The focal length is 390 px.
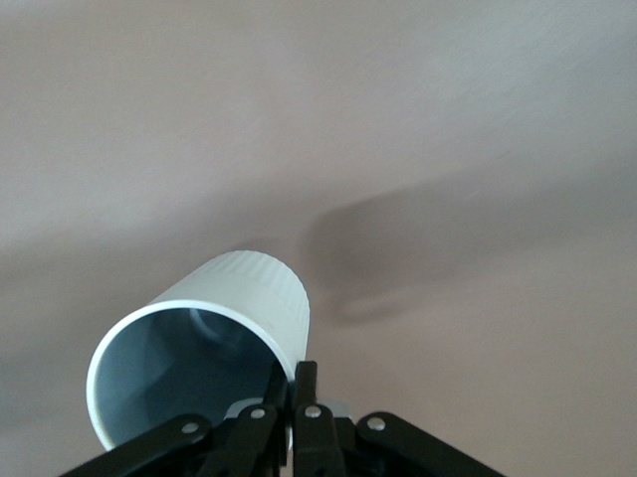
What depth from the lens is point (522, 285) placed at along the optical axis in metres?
0.301

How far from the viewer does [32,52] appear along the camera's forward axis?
29.5 centimetres

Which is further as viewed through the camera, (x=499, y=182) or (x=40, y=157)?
(x=40, y=157)

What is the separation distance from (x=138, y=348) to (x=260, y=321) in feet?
0.227

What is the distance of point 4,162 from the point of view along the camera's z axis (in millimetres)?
321

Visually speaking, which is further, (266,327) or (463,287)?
(463,287)

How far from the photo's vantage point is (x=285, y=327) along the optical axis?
0.162 meters

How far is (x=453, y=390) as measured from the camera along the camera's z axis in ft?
1.070

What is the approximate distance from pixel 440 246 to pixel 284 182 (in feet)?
0.426

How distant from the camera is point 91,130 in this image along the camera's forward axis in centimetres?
30.3

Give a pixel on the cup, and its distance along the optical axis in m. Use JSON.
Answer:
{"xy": [200, 343], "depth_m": 0.229}

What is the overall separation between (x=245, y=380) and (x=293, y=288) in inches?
2.54

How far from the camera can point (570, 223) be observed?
0.938ft

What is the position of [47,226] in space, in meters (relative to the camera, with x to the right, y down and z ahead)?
(-0.234, -0.012, 0.326)

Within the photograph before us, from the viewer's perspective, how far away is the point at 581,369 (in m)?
0.312

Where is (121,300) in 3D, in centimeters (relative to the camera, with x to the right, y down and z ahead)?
(-17.3, 5.3, 33.2)

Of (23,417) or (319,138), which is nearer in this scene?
(319,138)

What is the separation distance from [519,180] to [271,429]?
0.257 m
